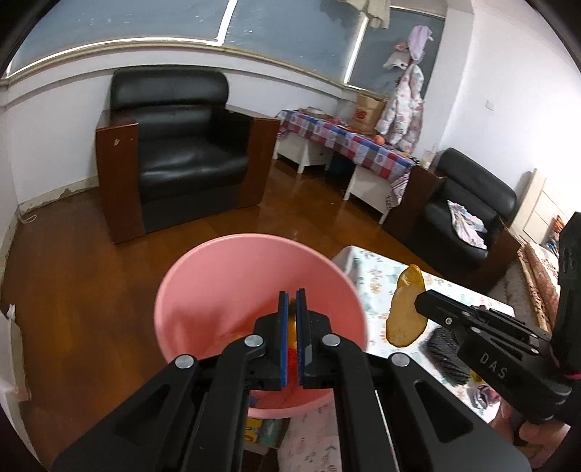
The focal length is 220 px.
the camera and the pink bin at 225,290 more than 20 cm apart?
Yep.
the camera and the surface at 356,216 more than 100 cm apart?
Yep.
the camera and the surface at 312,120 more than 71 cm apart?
Yep.
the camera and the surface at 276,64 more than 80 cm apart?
Yep.
